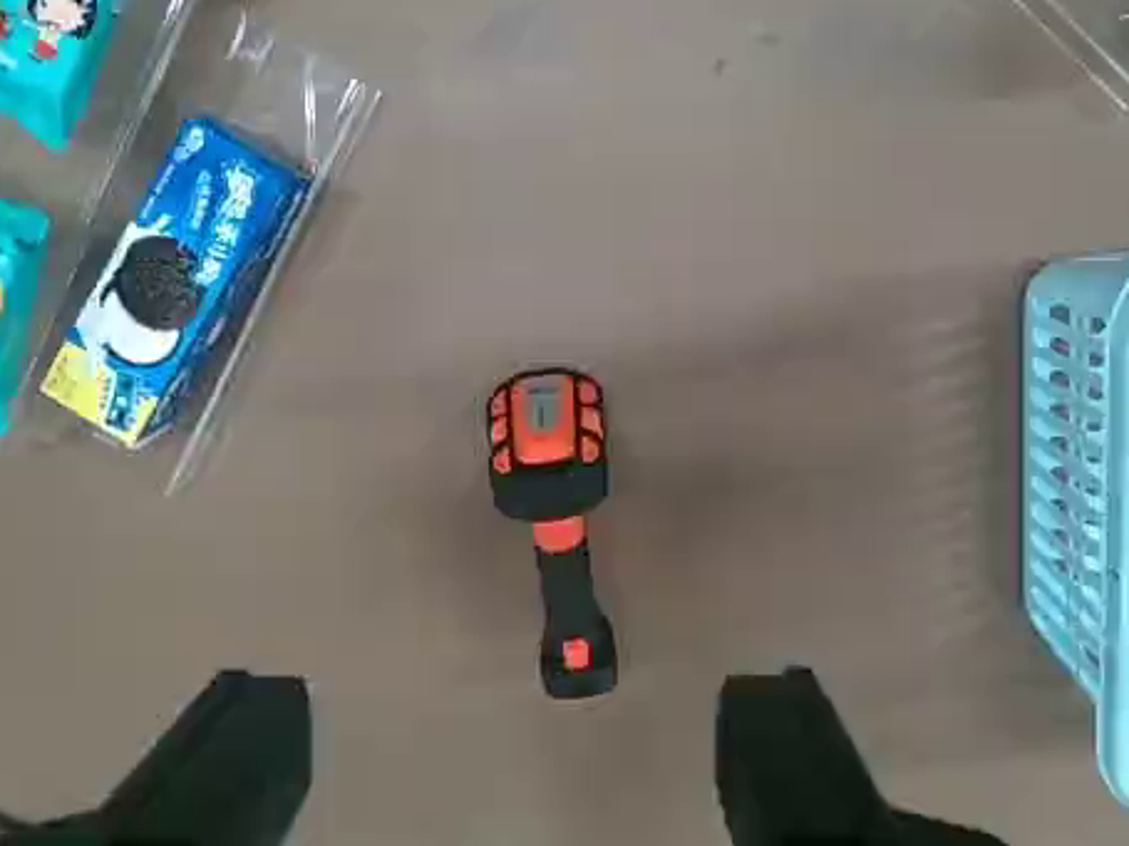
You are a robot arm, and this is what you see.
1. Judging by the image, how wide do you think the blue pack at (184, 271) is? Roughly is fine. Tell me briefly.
I'd say 74mm.
